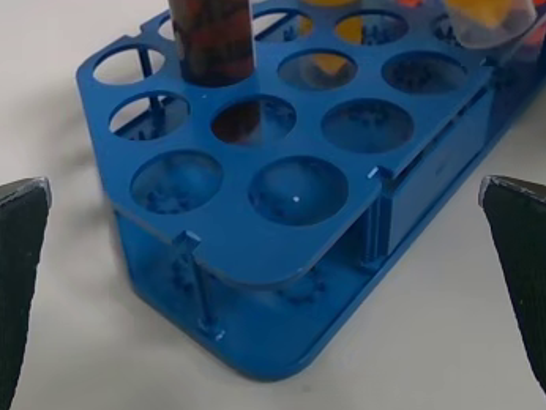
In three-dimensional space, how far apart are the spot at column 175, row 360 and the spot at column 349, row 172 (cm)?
Around 7.7 cm, point to point.
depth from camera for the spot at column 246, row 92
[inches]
Maybe 8.8 in.
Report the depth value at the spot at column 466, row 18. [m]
I'd say 0.230 m.
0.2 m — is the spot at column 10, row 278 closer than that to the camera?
yes
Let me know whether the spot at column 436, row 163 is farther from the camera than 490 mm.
no
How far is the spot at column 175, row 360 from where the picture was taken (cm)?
Close to 19.4 cm.
